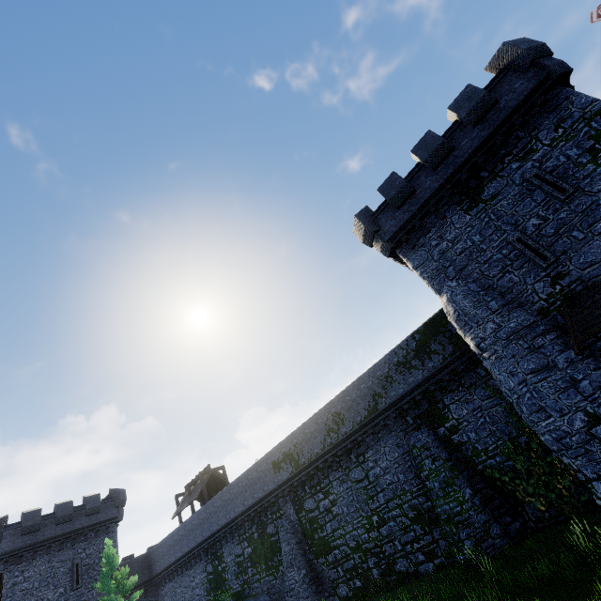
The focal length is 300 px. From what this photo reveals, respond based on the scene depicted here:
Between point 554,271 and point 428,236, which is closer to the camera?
point 554,271

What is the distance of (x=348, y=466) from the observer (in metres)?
20.3

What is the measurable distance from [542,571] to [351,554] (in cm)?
1307

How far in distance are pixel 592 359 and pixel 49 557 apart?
4487 cm

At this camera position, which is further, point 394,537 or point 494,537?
point 394,537

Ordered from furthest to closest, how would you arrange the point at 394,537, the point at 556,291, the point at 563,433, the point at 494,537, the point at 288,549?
the point at 288,549 → the point at 394,537 → the point at 494,537 → the point at 556,291 → the point at 563,433

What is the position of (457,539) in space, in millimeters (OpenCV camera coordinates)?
(7250, 11016, 13852)

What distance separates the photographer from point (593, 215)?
1171 centimetres

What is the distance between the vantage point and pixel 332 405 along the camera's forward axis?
21.4 meters

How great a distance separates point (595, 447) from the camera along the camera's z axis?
9.88m

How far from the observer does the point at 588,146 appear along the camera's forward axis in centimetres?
1215

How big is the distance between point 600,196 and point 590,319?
4969mm

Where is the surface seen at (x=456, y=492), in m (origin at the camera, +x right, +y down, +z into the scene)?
(7.62, 9.36, 14.65)

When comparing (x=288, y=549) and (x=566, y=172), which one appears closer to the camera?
(x=566, y=172)

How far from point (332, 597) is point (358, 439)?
10343mm

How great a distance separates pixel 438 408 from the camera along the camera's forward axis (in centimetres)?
1717

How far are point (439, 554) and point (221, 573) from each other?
21.3 meters

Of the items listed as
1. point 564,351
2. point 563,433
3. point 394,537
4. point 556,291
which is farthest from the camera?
point 394,537

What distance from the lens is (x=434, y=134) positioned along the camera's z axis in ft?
51.4

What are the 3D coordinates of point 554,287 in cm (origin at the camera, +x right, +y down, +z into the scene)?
(1026, -51, 1214)

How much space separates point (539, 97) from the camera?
522 inches

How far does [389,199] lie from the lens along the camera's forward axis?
1684 cm

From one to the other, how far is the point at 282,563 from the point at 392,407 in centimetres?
1557
